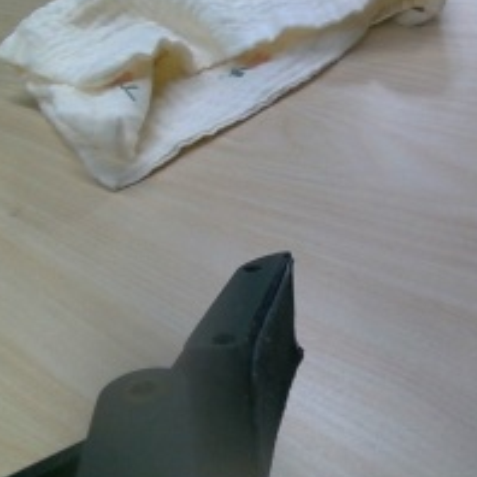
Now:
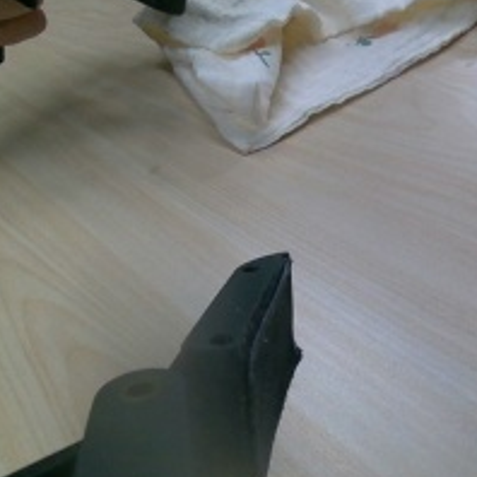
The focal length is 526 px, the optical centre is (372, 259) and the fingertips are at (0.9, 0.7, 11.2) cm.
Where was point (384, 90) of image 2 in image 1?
[256, 119]
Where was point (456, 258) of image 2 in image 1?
[321, 282]
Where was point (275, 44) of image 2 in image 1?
[145, 78]
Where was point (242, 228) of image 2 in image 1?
[108, 267]
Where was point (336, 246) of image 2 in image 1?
[204, 279]
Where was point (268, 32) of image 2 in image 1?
[135, 66]
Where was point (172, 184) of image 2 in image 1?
[33, 226]
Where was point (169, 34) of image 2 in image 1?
[33, 70]
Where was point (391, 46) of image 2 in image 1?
[263, 77]
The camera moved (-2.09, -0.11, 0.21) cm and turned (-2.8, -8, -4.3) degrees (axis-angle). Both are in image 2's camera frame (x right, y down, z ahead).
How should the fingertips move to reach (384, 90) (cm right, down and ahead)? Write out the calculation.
Match in image 1: (256, 119)
Lens distortion: small
Corrected for the turn = (256, 119) rotated by (2.8, 8, 4.3) degrees = (342, 89)
Parallax in x = 342 - 384 = -42 px
Pixels from centre = 342 - 372 = -30 px
Depth = (focal length · move right - pixels from centre · move ahead) / parallax = (526 · (-2.09) - (-30) · 0.21) / (-42) = (-1099.34 - (-6.3)) / (-42) = -1093.04 / (-42) = 26.0 cm
Right of the camera = (x - centre x) · depth / focal length = (384 - 372) · 26.0 / 526 = 0.6 cm
Down from the camera = (y - centre y) · depth / focal length = (90 - 259) · 26.0 / 526 = -8.4 cm
Offset = (right, down, depth) - fingertips = (0.6, -8.4, 26.0) - (0.9, 0.7, 11.2) = (-0.3, -9.1, 14.8) cm
Between the fingers? no
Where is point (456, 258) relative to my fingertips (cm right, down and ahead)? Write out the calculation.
Match in image 1: (321, 282)
Lens distortion: small
Corrected for the turn = (321, 282) rotated by (2.8, 8, 4.3) degrees = (394, 255)
Parallax in x = 394 - 456 = -62 px
Pixels from centre = 394 - 372 = 22 px
Depth = (focal length · move right - pixels from centre · move ahead) / parallax = (526 · (-2.09) - 22 · 0.21) / (-62) = (-1099.34 - 4.62) / (-62) = -1103.96 / (-62) = 17.8 cm
Right of the camera = (x - centre x) · depth / focal length = (456 - 372) · 17.8 / 526 = 2.8 cm
Down from the camera = (y - centre y) · depth / focal length = (258 - 259) · 17.8 / 526 = 0.0 cm
Offset = (right, down, depth) - fingertips = (2.8, 0.0, 17.8) - (0.9, 0.7, 11.2) = (1.9, -0.7, 6.6) cm
Between the fingers? no
